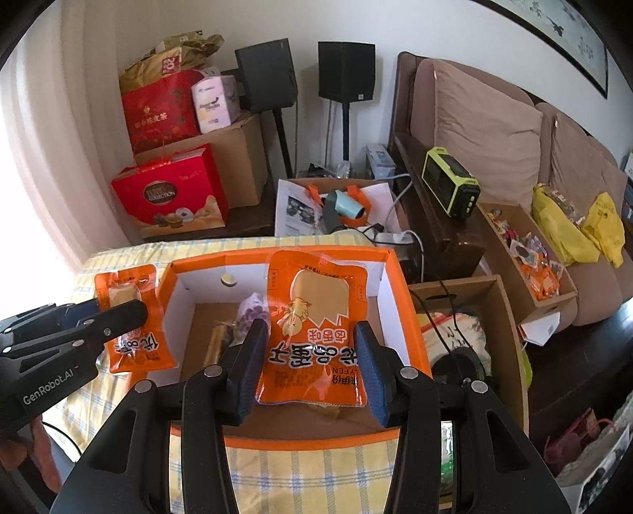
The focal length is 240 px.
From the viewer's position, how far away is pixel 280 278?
12.8 centimetres

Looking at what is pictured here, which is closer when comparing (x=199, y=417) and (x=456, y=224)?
(x=199, y=417)

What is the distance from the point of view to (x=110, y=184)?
0.51 meters

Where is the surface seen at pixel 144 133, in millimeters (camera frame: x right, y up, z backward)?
(-485, 379, -518)

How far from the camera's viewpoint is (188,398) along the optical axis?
0.192 ft

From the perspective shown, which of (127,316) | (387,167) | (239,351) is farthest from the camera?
(387,167)

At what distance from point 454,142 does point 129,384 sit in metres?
0.88

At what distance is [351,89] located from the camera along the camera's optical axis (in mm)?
633

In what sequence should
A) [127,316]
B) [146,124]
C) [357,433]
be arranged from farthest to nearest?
[146,124]
[357,433]
[127,316]

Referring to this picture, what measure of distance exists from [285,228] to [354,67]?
1.860 ft

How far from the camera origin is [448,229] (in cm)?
39.9

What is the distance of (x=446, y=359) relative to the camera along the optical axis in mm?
361

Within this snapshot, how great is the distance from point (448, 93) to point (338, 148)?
514mm

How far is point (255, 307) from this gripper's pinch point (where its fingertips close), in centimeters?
13.3

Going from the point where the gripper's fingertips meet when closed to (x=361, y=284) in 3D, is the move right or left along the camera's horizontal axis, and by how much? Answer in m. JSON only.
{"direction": "right", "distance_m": 0.028}

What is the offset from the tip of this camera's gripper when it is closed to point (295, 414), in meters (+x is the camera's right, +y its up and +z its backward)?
(-0.015, -0.107, -0.068)

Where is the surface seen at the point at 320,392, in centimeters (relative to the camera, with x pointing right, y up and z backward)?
(0.5, -6.1, -10.3)

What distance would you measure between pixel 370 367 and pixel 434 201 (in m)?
0.47

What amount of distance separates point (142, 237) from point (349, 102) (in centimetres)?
82.1

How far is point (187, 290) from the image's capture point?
0.27m

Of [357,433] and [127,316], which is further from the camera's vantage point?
[357,433]

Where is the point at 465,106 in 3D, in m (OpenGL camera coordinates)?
(0.488, 0.491, -0.530)

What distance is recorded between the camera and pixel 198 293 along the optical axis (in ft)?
0.91

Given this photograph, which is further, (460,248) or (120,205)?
(120,205)

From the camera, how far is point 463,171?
0.38 m

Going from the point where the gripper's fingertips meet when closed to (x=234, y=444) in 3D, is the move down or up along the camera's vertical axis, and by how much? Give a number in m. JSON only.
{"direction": "down", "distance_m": 0.084}

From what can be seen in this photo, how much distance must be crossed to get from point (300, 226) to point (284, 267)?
1.650ft
